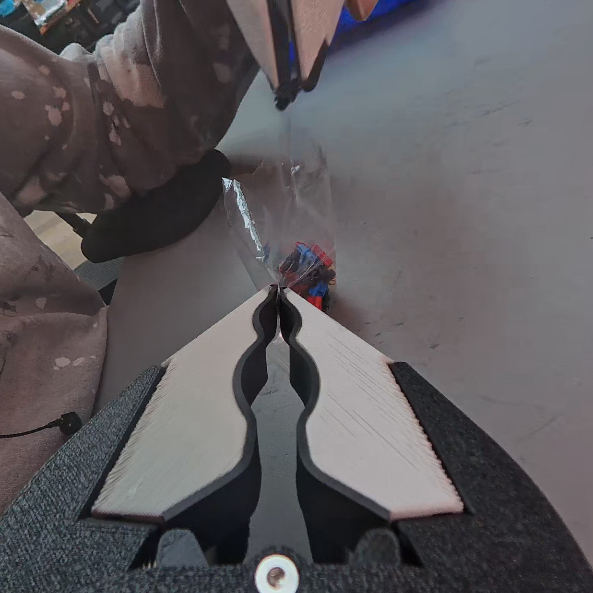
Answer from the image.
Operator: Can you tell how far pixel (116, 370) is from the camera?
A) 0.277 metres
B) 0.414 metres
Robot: A)
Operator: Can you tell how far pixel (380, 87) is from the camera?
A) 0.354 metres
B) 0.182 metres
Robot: A)
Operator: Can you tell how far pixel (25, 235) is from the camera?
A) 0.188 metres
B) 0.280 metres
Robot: B)
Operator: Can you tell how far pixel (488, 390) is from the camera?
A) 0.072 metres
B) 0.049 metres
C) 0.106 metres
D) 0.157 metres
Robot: D)
